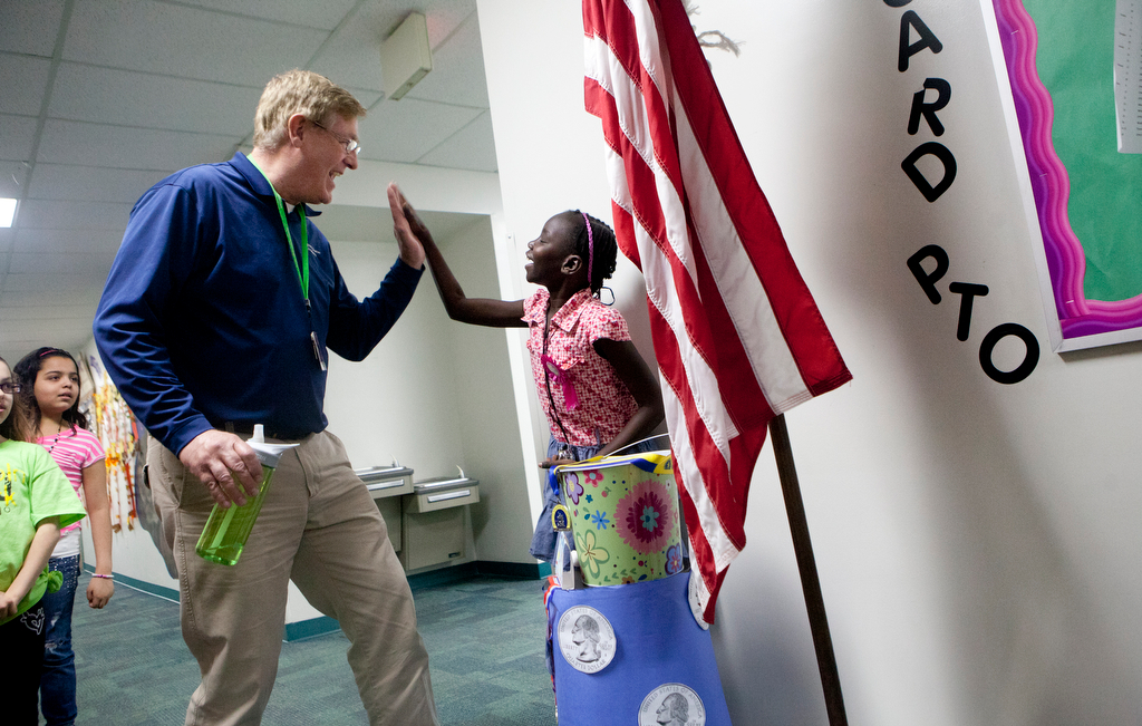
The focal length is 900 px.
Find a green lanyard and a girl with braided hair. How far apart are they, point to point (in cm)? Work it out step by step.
Green lanyard: at (290, 240), depth: about 184.6 cm
Girl with braided hair: at (563, 342), depth: about 195.9 cm
Gap across the image: about 59.5 cm
Depth gap = 195.9 - 184.6 = 11.3 cm
Total distance = sqrt(gap across the image^2 + depth gap^2) = sqrt(59.5^2 + 11.3^2) = 60.6 cm
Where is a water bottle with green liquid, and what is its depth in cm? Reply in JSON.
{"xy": [243, 516], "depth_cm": 160.8}
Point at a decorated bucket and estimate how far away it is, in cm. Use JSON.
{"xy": [623, 518], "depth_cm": 175.1}
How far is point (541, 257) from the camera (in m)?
2.029
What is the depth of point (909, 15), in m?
1.669
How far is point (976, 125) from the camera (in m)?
1.596
